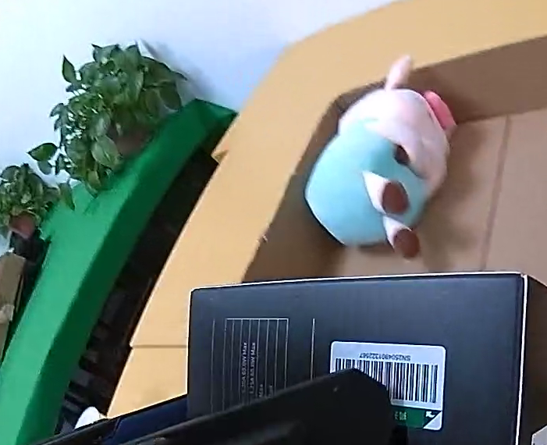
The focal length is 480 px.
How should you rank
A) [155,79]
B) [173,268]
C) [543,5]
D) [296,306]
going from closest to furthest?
[296,306] → [543,5] → [173,268] → [155,79]

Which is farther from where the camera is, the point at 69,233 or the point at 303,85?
the point at 69,233

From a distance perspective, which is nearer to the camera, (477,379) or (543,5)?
(477,379)

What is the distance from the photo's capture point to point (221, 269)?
605mm

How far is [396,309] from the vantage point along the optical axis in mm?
101

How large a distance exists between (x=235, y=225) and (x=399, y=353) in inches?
22.10

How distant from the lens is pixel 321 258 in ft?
1.579

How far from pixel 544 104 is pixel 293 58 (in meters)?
0.666

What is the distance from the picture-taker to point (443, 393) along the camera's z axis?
0.090m

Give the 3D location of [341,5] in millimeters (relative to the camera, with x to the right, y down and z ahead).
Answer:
(106, -442, 893)

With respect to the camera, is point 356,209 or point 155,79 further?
point 155,79

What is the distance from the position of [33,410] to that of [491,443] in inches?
43.52

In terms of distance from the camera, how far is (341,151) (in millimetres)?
410

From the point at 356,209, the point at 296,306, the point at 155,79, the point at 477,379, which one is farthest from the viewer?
the point at 155,79

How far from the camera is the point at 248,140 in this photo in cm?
82.7

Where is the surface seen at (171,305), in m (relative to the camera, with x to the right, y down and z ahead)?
(-0.143, 0.107, 0.650)

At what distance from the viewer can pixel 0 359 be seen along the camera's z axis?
1.268 meters

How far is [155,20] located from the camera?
1.068 metres

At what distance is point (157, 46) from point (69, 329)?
2.281 feet

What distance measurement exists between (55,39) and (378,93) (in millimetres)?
1126

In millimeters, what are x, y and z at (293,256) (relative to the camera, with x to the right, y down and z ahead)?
(20, 33, 470)

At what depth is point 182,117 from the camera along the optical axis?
1.252m

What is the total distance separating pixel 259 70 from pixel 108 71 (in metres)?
0.377
